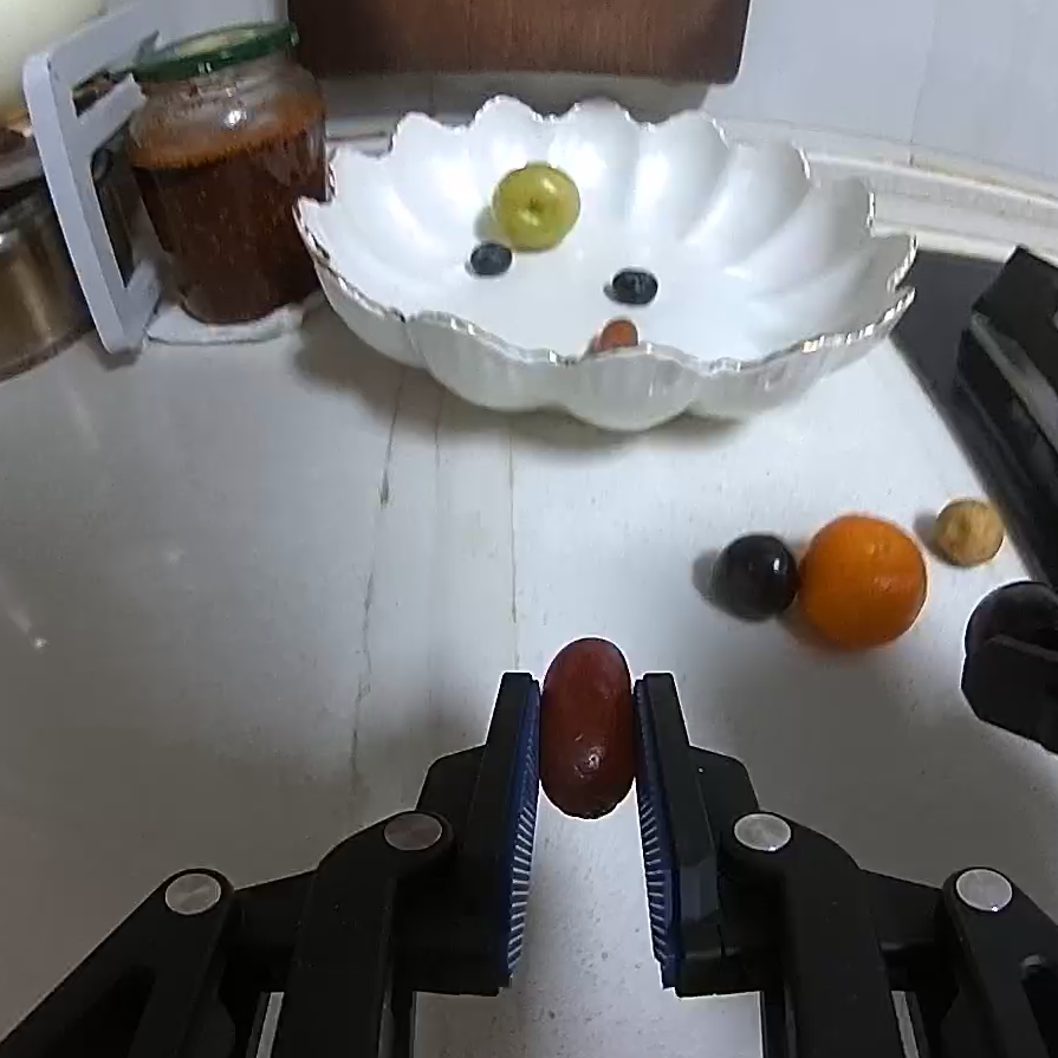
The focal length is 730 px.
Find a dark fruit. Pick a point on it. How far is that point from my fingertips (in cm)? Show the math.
Where the fingertips would meet: pixel (582, 698), depth ≈ 13.1 cm
Dark fruit: pixel (590, 685), depth ≈ 12.1 cm
Ahead = object depth - fingertip depth = 12.1 - 13.1 = -1.0 cm
Right of the fingertips ≈ 0.1 cm
Down from the fingertips ≈ -0.5 cm
Distance = √(ahead² + right² + down²) = √((-1.0)² + 0.1² + (-0.5)²) = 1.1 cm
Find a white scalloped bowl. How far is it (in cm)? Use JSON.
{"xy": [780, 279], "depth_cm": 36.7}
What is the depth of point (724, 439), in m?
0.300
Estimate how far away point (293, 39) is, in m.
0.267
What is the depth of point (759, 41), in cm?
38.8
